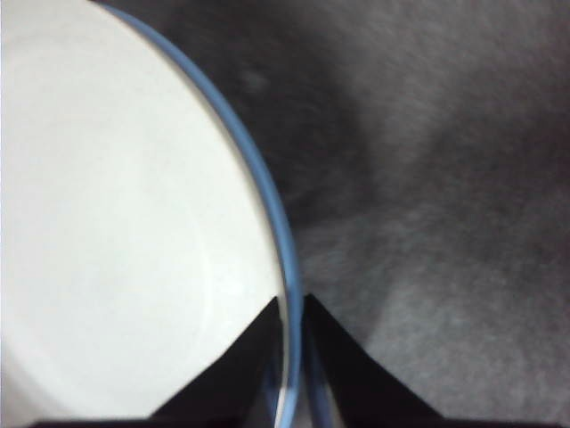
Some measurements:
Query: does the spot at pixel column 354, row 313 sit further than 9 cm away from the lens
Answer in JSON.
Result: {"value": true}
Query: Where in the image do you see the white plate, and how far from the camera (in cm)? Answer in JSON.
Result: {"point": [116, 224], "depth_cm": 15.8}
